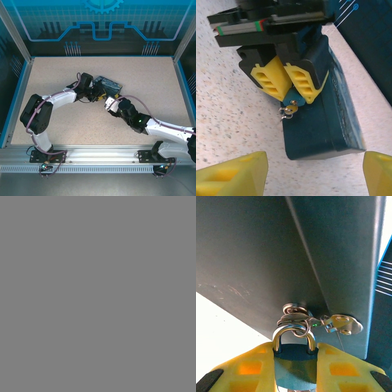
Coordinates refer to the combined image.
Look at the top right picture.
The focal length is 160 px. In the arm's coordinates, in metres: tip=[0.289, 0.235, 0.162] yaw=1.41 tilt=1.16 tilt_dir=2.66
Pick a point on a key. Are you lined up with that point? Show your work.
Key: pixel (289, 110)
Going straight down, the gripper lands at: (243, 184)
Gap right in the picture ≈ 0.008 m
Gap up in the picture ≈ 0.063 m
Picture right, in the arm's axes = (cos(yaw), sin(yaw)) = (cos(1.41), sin(1.41)) = (0.160, 0.987)
Picture up, in the arm's axes = (-sin(yaw), cos(yaw)) = (-0.987, 0.160)
Move = gap right × picture right + gap up × picture up = 0.008 × (0.160, 0.987) + 0.063 × (-0.987, 0.160) = (-0.061, 0.018) m
Target = tip + move = (0.289, 0.235) + (-0.061, 0.018) = (0.228, 0.253) m
Length of the move = √((-0.061)² + 0.018²) = 0.064 m
Lined up (within 0.02 m)? 0.064 ≥ 0.02, so no
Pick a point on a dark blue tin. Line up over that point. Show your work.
Dark blue tin: pixel (316, 126)
Going straight down, the gripper lands at: (243, 184)
Gap right in the picture ≈ 0.040 m
Gap up in the picture ≈ 0.051 m
Picture right, in the arm's axes = (cos(yaw), sin(yaw)) = (cos(1.41), sin(1.41)) = (0.160, 0.987)
Picture up, in the arm's axes = (-sin(yaw), cos(yaw)) = (-0.987, 0.160)
Move = gap right × picture right + gap up × picture up = 0.040 × (0.160, 0.987) + 0.051 × (-0.987, 0.160) = (-0.044, 0.048) m
Target = tip + move = (0.289, 0.235) + (-0.044, 0.048) = (0.245, 0.283) m
Length of the move = √((-0.044)² + 0.048²) = 0.065 m
Lined up before the move (within 0.02 m)? 0.065 ≥ 0.02, so no
